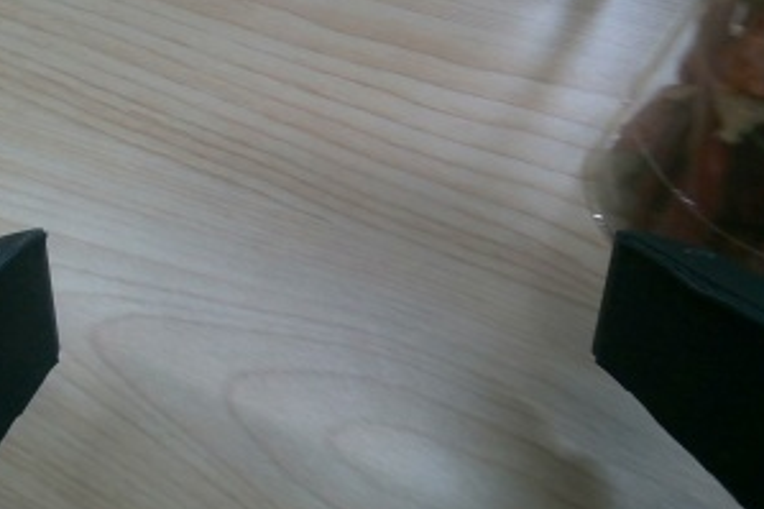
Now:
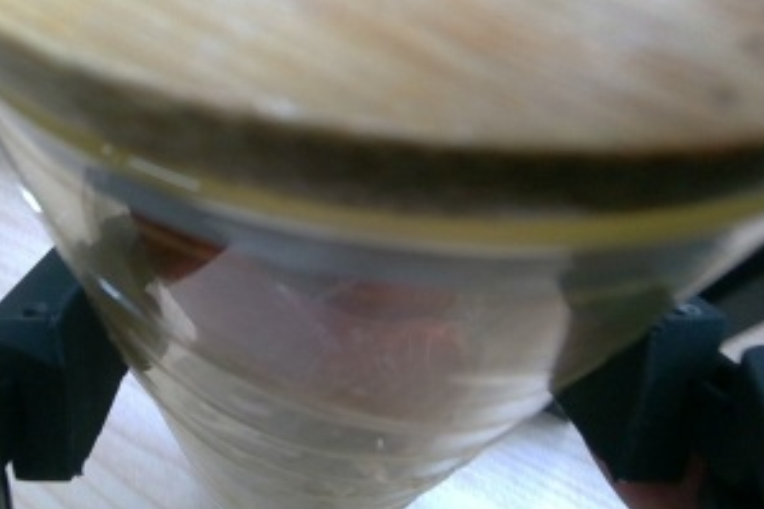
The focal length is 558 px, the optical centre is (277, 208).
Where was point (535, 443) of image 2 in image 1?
out of view
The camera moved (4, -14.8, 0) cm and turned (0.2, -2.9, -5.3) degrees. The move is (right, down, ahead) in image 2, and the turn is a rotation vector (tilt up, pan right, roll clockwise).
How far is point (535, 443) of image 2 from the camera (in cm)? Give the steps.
Match in image 1: out of view, so can't triangulate
Depth by eye ≈ 18.4 cm
